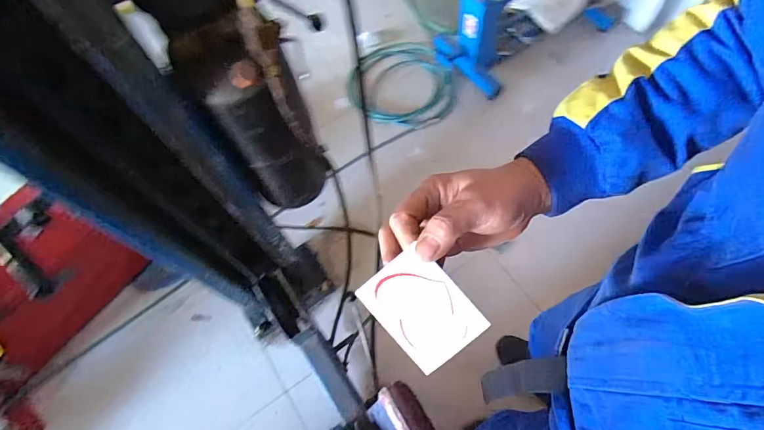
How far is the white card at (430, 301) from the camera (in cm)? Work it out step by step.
Endpoints: (384, 266), (460, 351)
True span ≈ 8.2 cm
Apparent span = √((460 − 384)² + (351 − 266)²) = 114 px
Focal length ≈ 410 px
Depth = focal length × true span ÷ apparent span = 410 × 8.2 ÷ 114 = 29.5 cm
